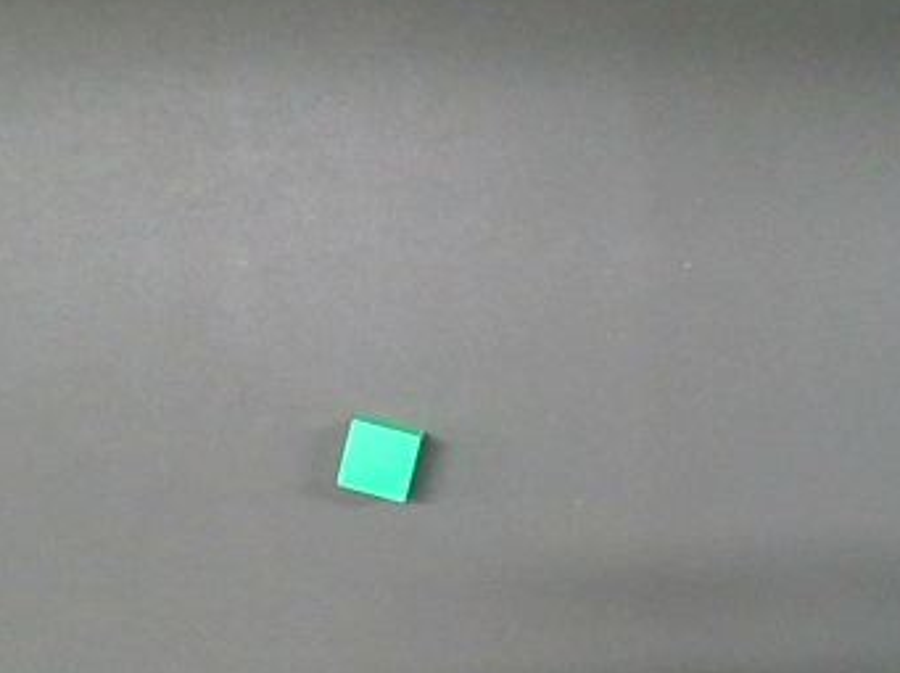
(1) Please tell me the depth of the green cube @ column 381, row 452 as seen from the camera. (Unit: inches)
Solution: Around 20.9 inches.
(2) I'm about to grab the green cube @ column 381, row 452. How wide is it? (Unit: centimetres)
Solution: Around 3.8 centimetres.
